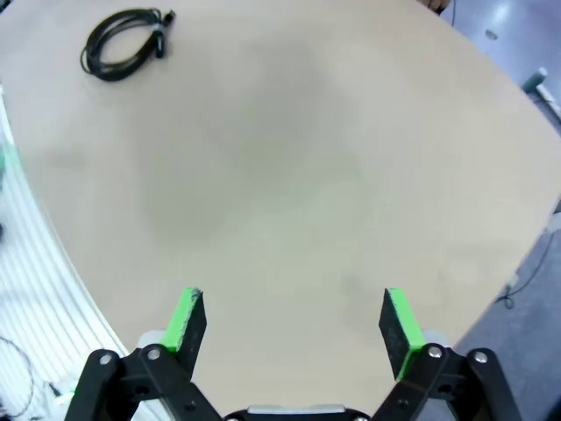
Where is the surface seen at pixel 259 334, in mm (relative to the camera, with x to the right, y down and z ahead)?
(-22, 118, 301)

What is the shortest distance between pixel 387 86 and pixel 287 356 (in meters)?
0.318

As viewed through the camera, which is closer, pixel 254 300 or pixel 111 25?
pixel 254 300

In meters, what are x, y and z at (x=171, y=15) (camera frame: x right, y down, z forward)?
(-0.161, -0.293, 0.375)

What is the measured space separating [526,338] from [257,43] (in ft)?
4.926

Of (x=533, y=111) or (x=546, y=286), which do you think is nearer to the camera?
(x=533, y=111)

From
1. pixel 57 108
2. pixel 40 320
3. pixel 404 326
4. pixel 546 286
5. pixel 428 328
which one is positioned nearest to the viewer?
pixel 404 326

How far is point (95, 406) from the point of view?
0.066 metres

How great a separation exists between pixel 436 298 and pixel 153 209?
31.8 centimetres

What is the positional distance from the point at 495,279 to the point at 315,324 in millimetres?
207

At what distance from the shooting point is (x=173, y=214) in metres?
0.331

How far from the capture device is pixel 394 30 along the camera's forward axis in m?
0.349

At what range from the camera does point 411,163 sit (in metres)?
0.319

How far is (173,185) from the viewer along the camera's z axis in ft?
1.103

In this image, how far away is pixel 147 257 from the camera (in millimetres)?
325

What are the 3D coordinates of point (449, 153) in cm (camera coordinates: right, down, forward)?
(18.8, -7.2, 31.7)

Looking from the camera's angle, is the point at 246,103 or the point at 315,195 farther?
the point at 246,103

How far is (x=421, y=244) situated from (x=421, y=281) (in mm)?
39

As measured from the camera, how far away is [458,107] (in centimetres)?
32.5

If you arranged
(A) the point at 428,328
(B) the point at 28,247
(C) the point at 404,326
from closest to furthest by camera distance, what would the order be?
(C) the point at 404,326 → (A) the point at 428,328 → (B) the point at 28,247

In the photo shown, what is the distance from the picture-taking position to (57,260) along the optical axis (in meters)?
0.490

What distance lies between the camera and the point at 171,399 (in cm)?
7.2

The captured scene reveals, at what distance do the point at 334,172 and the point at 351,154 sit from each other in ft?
0.089
